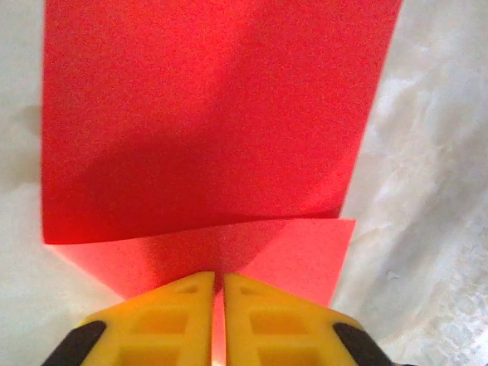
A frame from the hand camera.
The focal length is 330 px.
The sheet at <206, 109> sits 2.0 in from the gripper's fingertips.
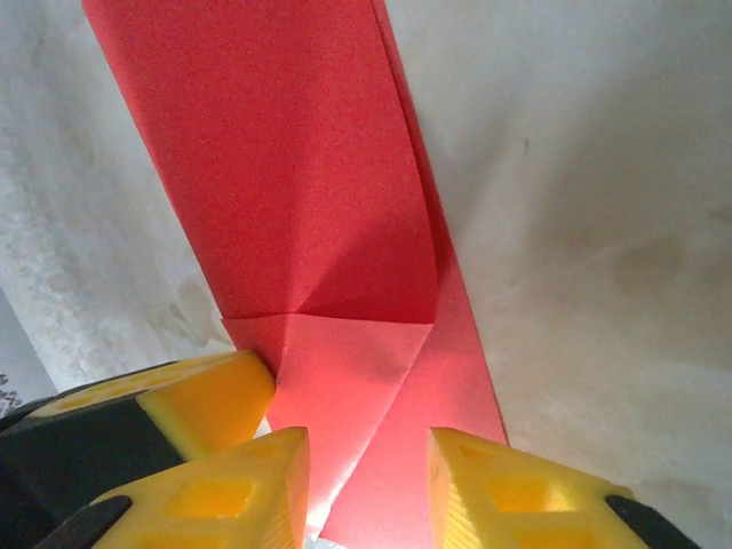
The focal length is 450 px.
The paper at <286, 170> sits 2.5 in from the gripper's fingertips.
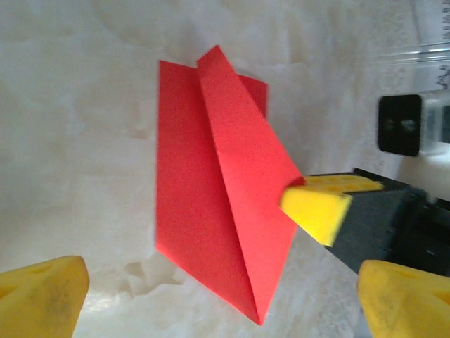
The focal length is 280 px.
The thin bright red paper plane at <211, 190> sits 3.4 in from the gripper's fingertips.
